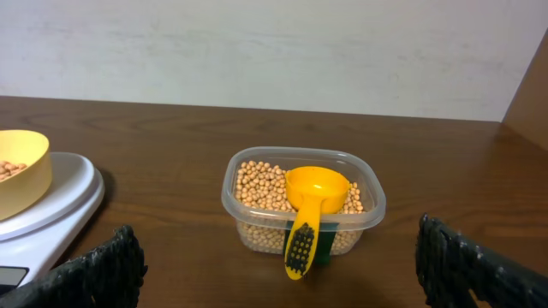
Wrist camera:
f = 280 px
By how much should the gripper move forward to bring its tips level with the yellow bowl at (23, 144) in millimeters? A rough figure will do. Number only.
210
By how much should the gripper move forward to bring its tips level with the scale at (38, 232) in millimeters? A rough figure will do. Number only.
138
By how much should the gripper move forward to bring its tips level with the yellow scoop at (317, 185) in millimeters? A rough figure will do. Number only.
190
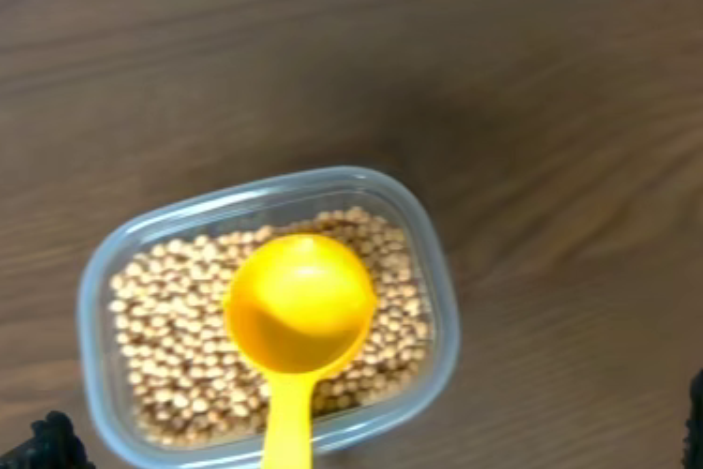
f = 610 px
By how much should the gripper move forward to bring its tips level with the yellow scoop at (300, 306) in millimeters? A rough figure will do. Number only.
168
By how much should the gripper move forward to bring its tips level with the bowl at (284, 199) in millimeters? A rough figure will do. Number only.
190
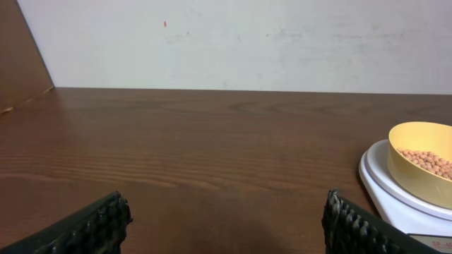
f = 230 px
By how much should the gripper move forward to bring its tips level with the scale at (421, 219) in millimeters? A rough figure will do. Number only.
107
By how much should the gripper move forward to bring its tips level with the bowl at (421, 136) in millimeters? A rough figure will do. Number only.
198
